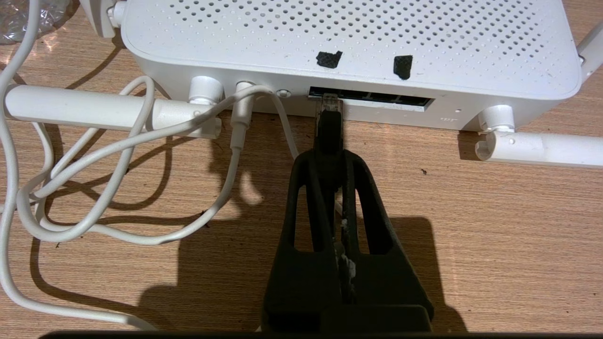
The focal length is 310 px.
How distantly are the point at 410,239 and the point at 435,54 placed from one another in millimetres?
81

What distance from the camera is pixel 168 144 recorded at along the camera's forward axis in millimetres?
144

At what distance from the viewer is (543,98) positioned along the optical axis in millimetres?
127

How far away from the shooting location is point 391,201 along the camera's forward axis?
0.14m

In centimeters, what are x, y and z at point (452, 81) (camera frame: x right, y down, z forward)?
(6.2, -3.8, 12.5)

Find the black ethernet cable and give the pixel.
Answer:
(328, 129)

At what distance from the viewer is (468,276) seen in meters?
0.14

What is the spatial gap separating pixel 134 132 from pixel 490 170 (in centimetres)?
16.3

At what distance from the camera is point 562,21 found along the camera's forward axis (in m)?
0.14

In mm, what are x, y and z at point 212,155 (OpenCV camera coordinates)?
(-43, -9, 144)

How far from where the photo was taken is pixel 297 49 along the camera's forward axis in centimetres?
12.4

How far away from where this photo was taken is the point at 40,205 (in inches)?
5.00

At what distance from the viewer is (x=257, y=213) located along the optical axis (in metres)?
0.14

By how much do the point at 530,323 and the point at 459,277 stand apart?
0.04 m
